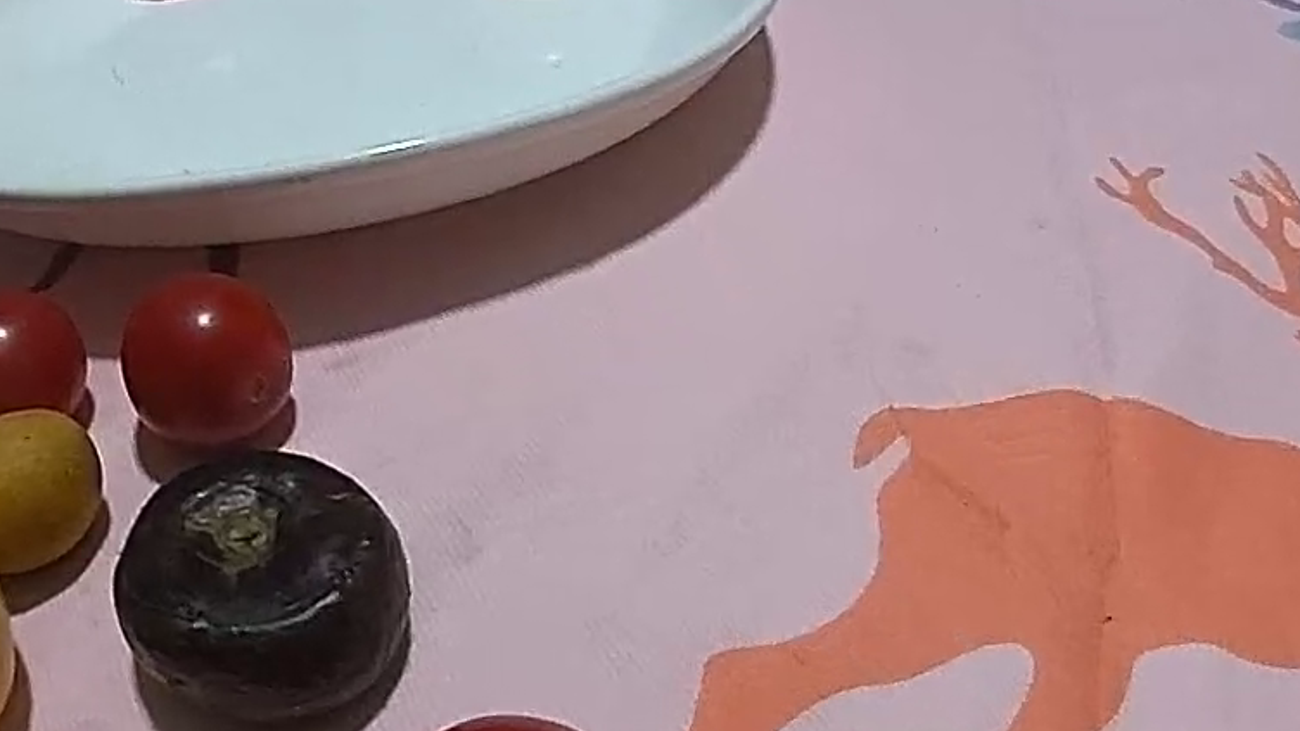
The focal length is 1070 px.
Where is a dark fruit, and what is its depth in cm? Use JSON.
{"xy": [260, 584], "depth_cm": 13.7}
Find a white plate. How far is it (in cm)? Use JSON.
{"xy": [337, 87], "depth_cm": 25.6}
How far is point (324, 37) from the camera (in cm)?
27.6
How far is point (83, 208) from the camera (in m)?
0.181
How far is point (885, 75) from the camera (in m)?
0.261
